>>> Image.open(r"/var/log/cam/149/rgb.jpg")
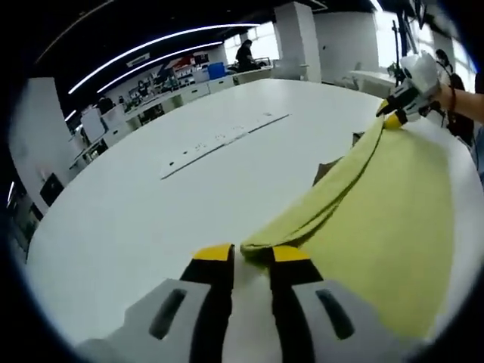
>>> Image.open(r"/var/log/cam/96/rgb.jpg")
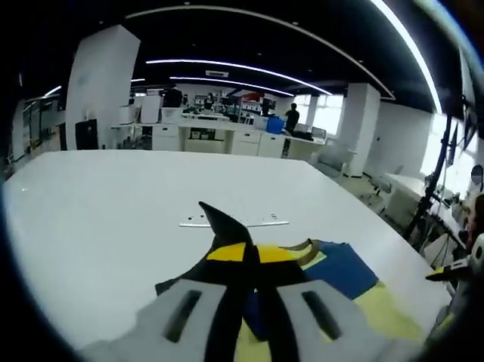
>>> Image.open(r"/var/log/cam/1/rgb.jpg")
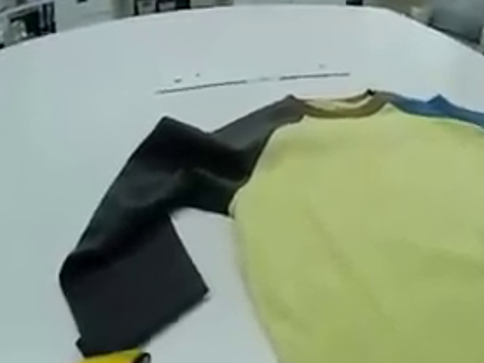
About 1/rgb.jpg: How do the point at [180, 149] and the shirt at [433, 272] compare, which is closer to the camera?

The shirt at [433, 272], I think.

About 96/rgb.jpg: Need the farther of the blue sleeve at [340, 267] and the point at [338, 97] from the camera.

The point at [338, 97] is more distant.

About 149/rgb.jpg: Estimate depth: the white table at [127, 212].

Maybe 7.4 in.

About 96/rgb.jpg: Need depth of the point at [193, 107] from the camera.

Maybe 171.6 in.

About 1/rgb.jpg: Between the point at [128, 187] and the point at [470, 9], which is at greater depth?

Farther: the point at [470, 9]

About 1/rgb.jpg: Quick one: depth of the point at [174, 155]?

Roughly 13.4 in from the viewpoint.

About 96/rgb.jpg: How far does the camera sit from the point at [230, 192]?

About 20.9 in from the camera.

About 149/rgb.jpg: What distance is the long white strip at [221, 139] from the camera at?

It's roughly 11.4 in from the lens.

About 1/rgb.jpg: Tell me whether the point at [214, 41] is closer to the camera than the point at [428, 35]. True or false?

True

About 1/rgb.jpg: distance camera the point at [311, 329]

Approximately 8.2 in.

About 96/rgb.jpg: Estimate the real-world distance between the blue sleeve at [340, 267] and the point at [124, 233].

~19.2 in

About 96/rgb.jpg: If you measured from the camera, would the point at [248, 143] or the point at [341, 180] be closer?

The point at [248, 143] is closest.

